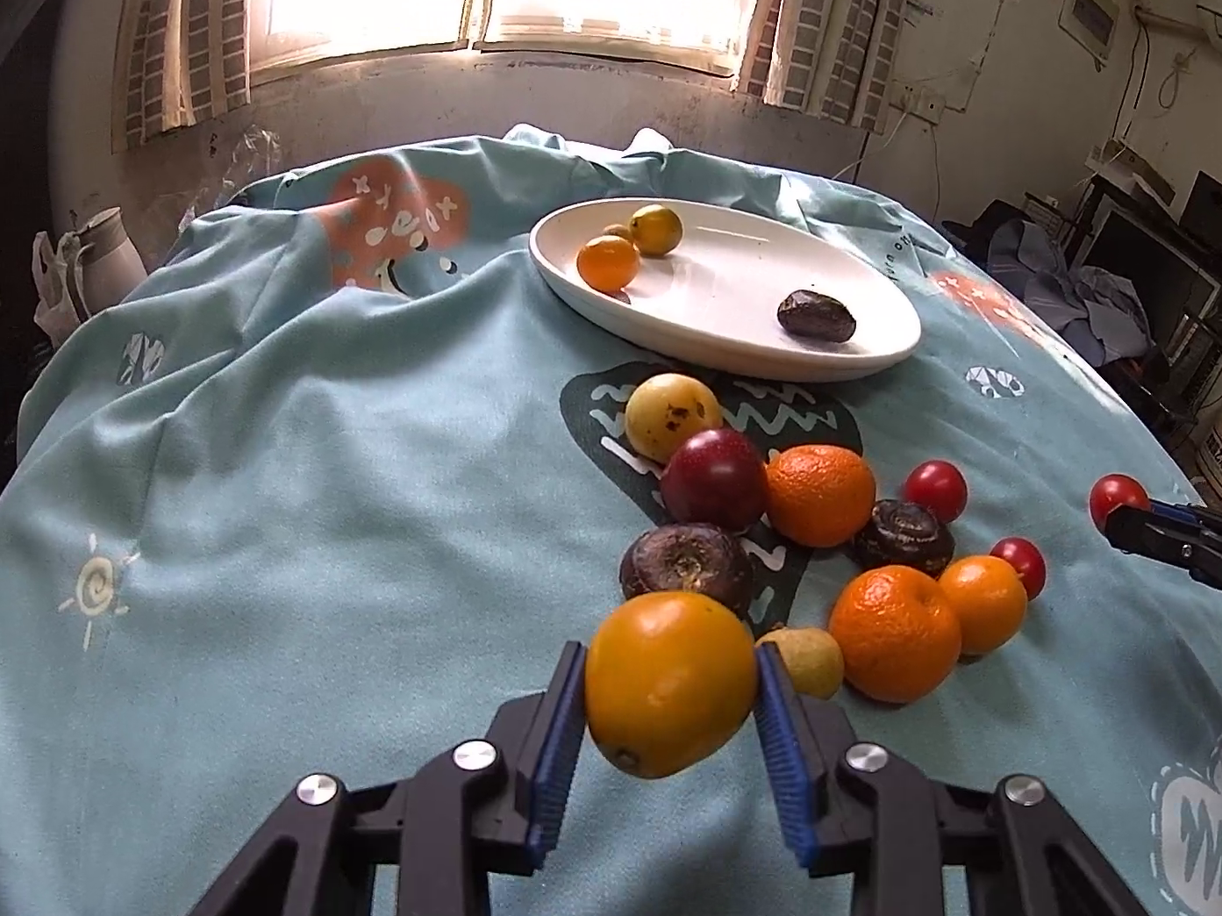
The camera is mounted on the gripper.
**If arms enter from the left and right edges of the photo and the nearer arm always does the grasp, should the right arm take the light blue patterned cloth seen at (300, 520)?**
No.

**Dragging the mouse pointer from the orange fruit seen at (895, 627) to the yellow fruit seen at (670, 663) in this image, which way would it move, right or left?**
Left.

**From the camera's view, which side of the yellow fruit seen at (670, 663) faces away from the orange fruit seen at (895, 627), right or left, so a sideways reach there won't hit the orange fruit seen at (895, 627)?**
Left.

